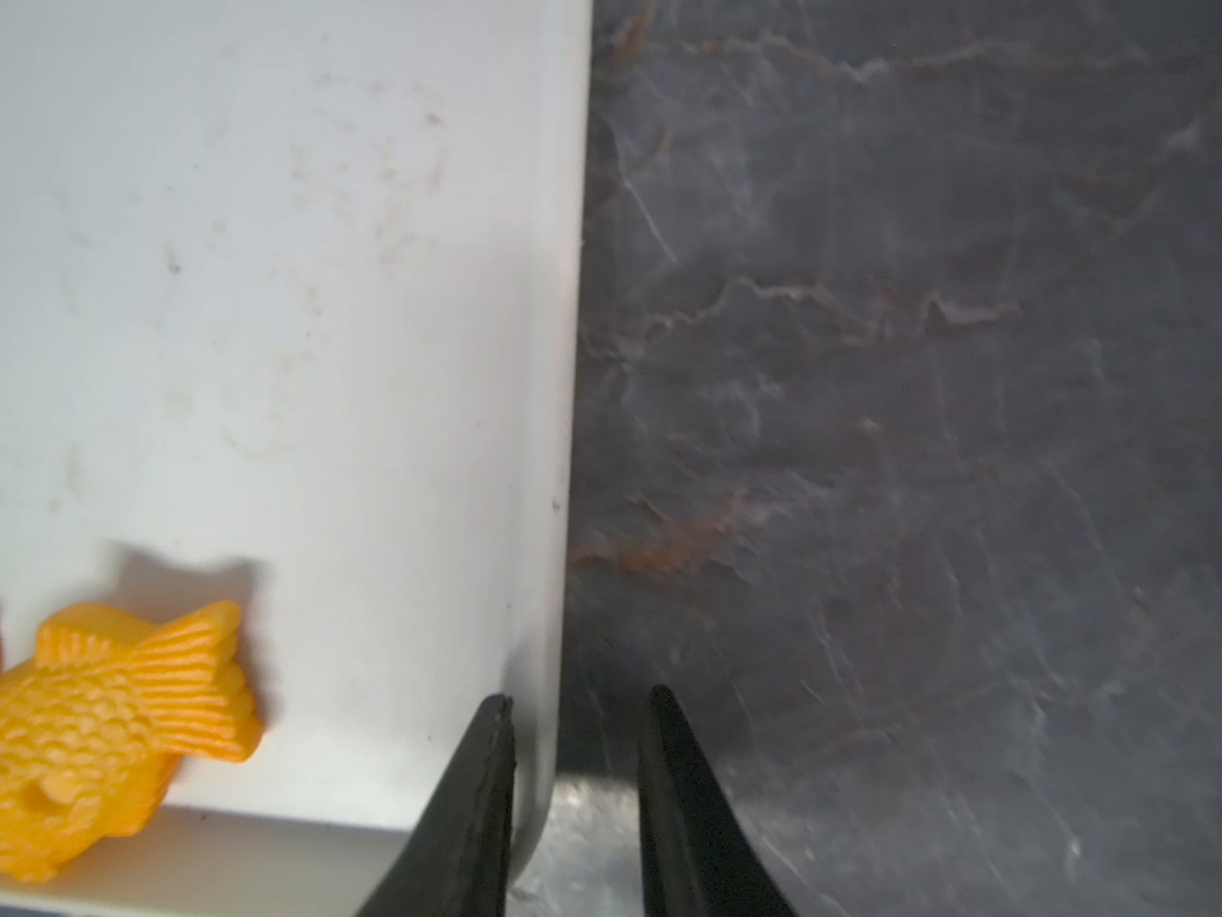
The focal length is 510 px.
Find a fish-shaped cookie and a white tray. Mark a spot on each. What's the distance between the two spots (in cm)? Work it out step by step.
Fish-shaped cookie: pixel (56, 759), depth ≈ 9.4 cm
White tray: pixel (214, 231), depth ≈ 9.9 cm
Offset in the image plane ≈ 9.5 cm
Depth offset = 9.9 − 9.4 = 0.5 cm
Straight-line distance = √(offset in the image plane² + depth offset²) = √(9.5² + 0.5²) = 9.5 cm
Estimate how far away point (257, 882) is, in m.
0.099
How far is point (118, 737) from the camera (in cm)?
9.5
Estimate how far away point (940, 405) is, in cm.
9.1
